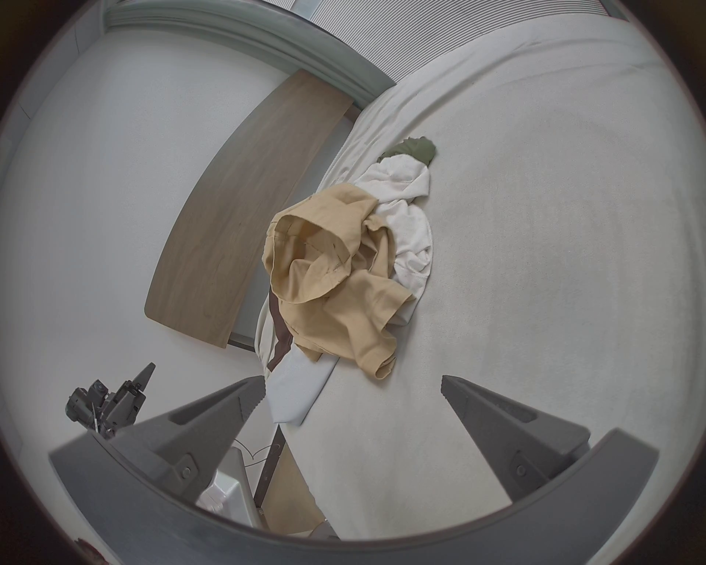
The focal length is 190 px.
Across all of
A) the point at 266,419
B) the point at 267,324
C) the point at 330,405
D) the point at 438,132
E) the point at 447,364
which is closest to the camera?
the point at 447,364

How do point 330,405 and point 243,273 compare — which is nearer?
point 330,405

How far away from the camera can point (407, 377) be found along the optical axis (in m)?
0.180

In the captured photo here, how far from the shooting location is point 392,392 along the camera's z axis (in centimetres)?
18.7

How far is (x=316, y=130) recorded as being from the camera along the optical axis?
799mm

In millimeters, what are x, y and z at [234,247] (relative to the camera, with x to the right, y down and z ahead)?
(-482, -144, 694)

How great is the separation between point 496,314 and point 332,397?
0.774 feet

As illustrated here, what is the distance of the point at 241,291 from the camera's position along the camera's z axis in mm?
722

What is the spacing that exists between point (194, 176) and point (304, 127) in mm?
568

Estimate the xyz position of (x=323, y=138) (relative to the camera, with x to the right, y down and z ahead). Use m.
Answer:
(-0.146, -0.734, 0.821)

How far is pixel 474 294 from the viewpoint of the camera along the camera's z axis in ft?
0.519

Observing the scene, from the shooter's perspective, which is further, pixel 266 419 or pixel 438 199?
pixel 266 419

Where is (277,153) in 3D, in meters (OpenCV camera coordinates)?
(-0.340, -0.591, 0.731)

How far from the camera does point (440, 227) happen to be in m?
0.217

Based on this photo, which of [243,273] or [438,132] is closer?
[438,132]

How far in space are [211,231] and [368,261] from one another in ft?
2.404

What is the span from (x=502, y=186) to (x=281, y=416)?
0.463 metres

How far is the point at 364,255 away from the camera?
0.246m

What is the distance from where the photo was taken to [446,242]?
0.203m

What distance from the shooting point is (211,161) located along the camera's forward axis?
60.5 cm

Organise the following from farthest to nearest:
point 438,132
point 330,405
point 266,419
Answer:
point 266,419
point 438,132
point 330,405

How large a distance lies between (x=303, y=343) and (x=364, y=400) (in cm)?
12.6

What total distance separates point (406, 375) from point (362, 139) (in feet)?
2.505
